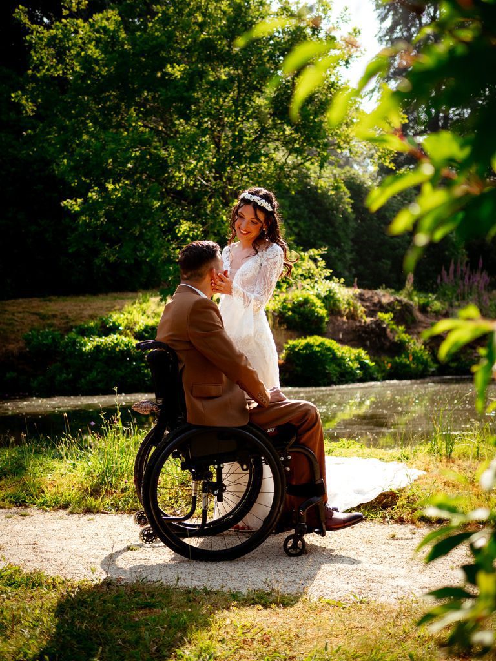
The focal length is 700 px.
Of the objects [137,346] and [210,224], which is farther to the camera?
[210,224]

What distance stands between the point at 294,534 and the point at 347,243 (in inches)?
750

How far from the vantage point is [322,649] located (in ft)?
8.76

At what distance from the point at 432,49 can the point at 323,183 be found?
41.6ft

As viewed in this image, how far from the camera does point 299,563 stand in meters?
3.81

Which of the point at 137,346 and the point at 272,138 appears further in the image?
the point at 272,138

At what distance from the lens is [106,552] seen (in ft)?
13.0

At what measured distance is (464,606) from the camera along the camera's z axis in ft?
3.68

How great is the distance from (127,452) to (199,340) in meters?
2.31

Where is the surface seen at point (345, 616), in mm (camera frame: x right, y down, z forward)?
(417, 1219, 2979)

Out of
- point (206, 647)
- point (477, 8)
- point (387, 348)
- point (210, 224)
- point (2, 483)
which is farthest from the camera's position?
point (387, 348)

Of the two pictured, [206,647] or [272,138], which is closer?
[206,647]

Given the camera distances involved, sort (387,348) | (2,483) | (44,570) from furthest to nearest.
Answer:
(387,348)
(2,483)
(44,570)

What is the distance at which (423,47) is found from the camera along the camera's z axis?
109 centimetres

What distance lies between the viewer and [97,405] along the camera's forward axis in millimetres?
10578

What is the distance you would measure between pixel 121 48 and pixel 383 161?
16.5ft

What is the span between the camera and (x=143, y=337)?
43.8ft

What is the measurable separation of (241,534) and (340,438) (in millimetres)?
3718

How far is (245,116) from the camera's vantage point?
12172 mm

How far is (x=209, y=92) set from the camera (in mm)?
11680

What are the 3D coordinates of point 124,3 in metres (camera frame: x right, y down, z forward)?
(-2.40, -6.37, 13.60)

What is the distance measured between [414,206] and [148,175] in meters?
11.4

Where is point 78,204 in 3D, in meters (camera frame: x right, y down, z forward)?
(-3.02, -2.25, 12.46)
